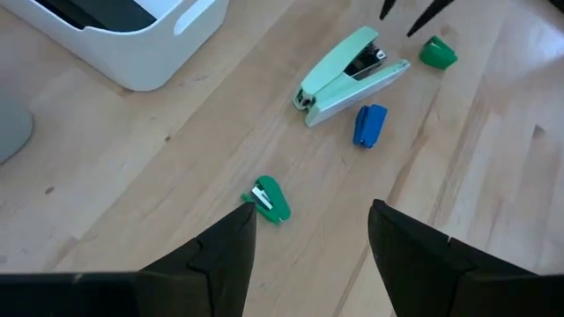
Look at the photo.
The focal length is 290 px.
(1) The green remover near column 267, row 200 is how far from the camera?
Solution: 22.1 centimetres.
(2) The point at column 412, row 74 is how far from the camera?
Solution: 32.3 centimetres.
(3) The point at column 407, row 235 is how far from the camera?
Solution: 7.8 centimetres.
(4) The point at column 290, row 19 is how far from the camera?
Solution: 29.3 centimetres.
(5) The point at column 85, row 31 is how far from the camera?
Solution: 16.0 centimetres.
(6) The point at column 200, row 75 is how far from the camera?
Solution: 24.8 centimetres.
